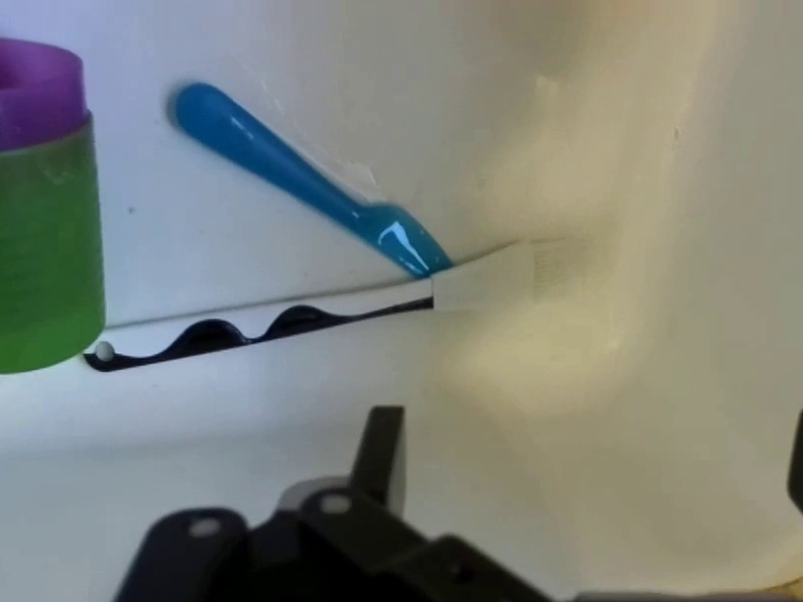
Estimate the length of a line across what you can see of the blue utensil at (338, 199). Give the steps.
Real span ~ 14.9 cm
Endpoints: (177, 95), (445, 268)
Apparent span = sqrt((445 - 177)**2 + (268 - 95)**2) = 319 px
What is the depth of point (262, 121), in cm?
31.6
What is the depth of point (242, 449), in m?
0.37
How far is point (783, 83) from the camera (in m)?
0.37
